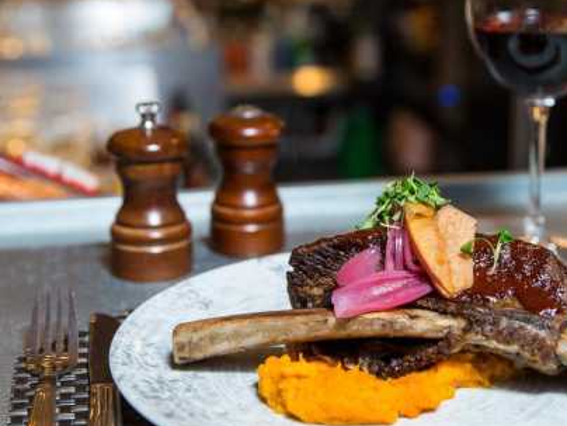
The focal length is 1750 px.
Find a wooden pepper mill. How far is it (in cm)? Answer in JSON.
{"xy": [150, 201], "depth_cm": 102.6}
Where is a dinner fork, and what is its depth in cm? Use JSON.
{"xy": [41, 423], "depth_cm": 81.0}
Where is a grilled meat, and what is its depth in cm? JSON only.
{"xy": [487, 305], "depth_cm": 81.5}
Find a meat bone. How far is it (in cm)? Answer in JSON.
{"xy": [409, 325], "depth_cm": 81.1}
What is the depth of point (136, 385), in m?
0.806
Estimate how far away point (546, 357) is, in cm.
79.6
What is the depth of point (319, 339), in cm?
81.7
